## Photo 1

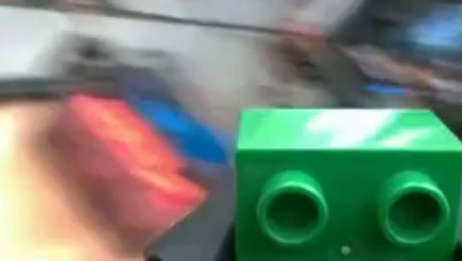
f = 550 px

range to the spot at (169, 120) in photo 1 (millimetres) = 732
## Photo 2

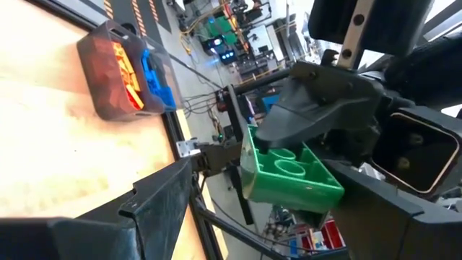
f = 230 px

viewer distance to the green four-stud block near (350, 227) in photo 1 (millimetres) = 79
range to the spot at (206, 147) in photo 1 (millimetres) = 727
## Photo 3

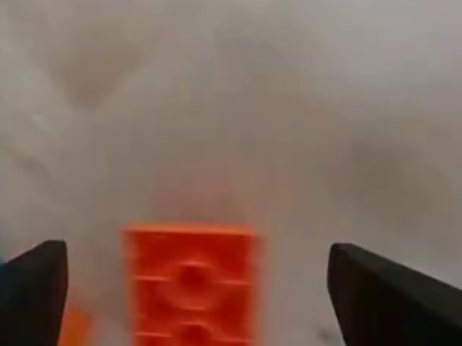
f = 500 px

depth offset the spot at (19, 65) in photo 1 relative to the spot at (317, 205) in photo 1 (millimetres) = 2058
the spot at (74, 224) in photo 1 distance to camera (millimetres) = 538
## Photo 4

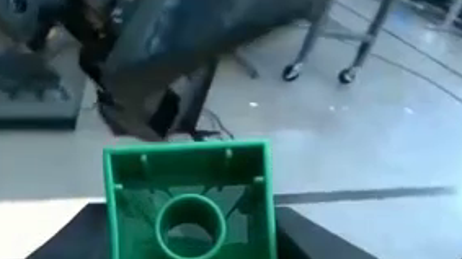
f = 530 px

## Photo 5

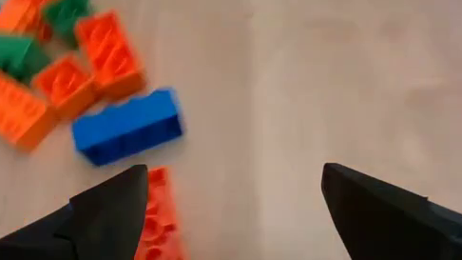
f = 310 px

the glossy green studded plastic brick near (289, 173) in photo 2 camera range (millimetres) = 89
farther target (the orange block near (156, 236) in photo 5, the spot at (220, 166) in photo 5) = spot at (220, 166) in photo 5
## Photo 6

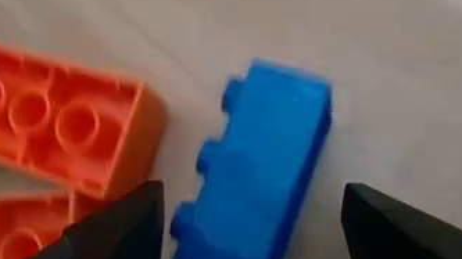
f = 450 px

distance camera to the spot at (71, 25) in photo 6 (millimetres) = 151
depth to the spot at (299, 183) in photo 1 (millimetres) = 76
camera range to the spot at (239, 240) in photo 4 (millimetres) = 98
